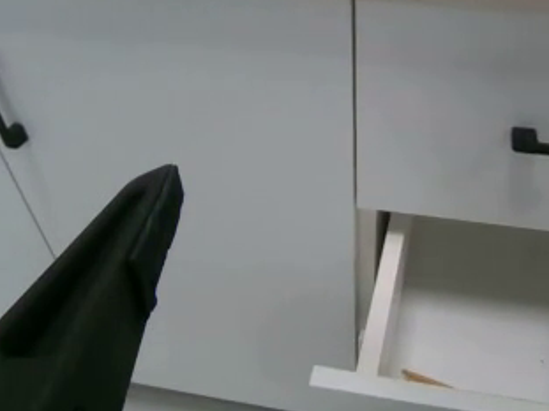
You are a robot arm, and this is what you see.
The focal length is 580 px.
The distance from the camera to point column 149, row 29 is 49.1 centimetres.
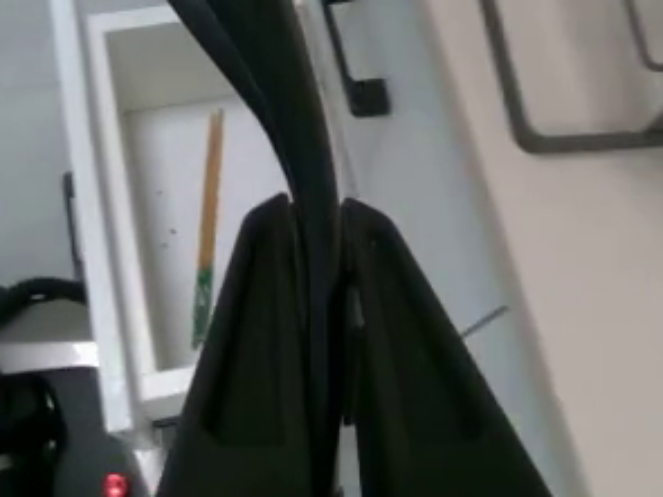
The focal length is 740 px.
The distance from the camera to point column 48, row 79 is 111.4 centimetres.
